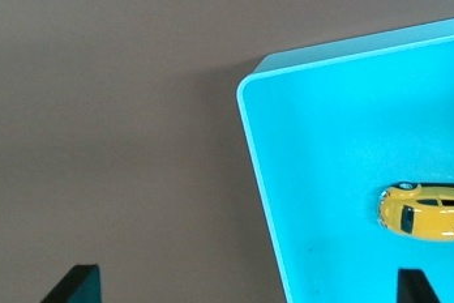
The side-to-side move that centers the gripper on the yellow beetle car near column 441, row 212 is 15.0 centimetres right.
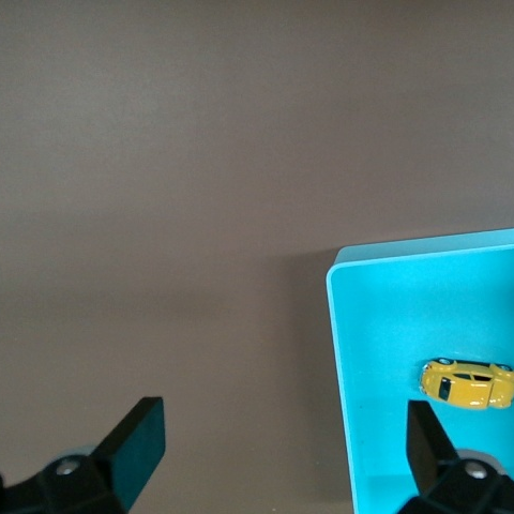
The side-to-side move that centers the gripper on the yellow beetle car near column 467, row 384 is 17.7 centimetres right.
